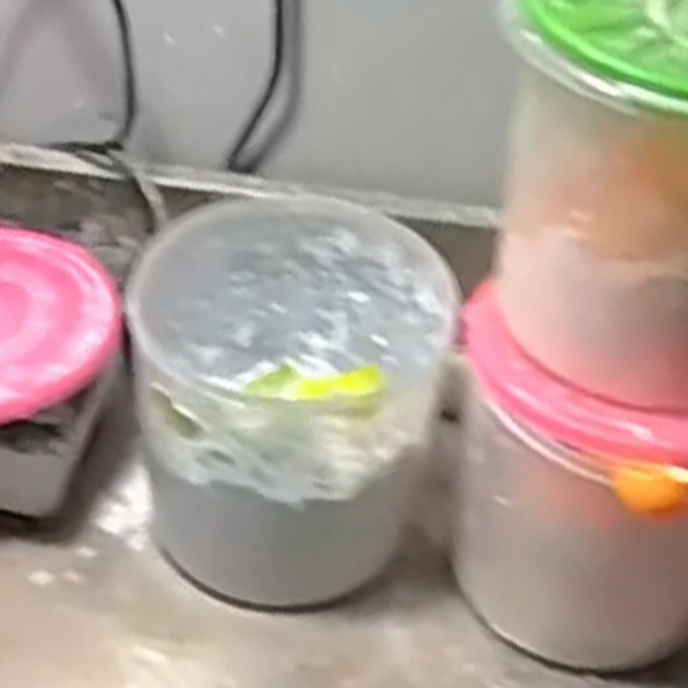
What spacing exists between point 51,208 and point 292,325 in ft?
0.573

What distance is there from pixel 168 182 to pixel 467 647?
1.042 feet

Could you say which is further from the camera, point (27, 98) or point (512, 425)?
point (27, 98)

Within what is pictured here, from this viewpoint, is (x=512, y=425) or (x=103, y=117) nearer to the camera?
(x=512, y=425)

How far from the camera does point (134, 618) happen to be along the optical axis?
2.225 feet

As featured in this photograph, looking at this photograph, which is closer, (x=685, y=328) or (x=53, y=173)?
(x=685, y=328)

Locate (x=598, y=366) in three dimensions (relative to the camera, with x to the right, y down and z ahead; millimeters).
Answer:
(110, 10, 567)

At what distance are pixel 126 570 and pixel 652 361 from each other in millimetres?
305

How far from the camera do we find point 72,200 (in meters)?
0.793

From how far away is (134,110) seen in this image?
765mm

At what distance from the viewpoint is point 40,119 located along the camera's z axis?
790 mm

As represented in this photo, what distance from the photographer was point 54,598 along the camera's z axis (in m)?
0.690

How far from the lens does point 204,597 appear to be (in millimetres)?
691

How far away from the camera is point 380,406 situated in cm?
60.5

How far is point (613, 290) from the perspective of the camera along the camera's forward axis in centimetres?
54.0

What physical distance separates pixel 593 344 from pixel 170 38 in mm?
322

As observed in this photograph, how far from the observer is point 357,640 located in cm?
67.8

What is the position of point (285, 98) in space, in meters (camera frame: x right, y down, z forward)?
(-0.034, -0.144, 0.764)

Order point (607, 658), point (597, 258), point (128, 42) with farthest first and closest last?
point (128, 42) → point (607, 658) → point (597, 258)

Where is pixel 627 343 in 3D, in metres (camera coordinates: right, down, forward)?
(0.120, 0.000, 0.554)

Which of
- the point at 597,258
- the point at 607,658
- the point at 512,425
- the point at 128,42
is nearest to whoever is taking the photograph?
the point at 597,258

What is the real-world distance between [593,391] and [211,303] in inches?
9.40

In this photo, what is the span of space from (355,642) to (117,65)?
1.162 ft
